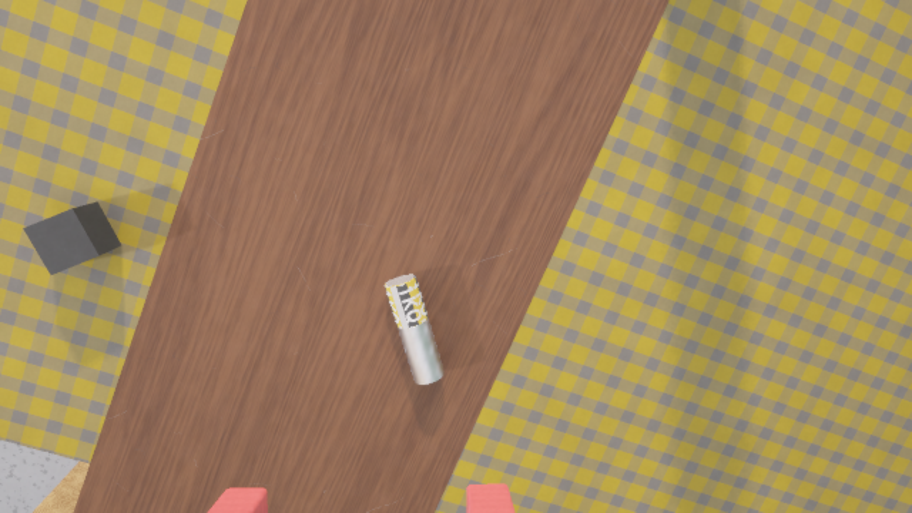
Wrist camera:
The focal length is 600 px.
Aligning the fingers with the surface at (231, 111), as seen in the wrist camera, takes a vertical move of 134 mm up.
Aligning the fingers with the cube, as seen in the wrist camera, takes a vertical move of 59 mm up.
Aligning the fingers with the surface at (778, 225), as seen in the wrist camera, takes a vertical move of 66 mm up.
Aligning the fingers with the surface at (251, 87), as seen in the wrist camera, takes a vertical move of 148 mm up.
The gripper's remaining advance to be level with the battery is 245 mm.
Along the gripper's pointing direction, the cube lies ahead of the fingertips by 212 mm.
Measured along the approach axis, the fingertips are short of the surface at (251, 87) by 232 mm.
